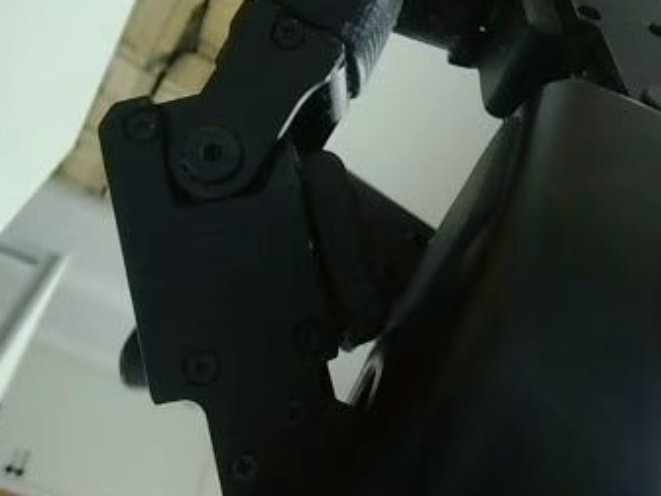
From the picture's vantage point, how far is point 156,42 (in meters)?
3.23

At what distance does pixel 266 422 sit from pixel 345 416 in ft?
0.03

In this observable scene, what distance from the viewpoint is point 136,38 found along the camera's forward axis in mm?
3220

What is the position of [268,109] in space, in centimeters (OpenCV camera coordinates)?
(-0.9, -1.9, 8.2)

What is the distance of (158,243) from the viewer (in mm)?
80

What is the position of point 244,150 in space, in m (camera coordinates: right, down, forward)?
(-0.012, -0.013, 0.081)

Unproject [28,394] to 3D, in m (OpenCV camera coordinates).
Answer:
(-1.772, 0.857, 3.620)

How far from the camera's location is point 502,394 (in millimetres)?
62

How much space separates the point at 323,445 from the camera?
7.8 cm

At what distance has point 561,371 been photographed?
0.206 feet

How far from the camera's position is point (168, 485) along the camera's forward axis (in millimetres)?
3694

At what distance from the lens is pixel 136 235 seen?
0.08 m

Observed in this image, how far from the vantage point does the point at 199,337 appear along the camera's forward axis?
8.0 cm
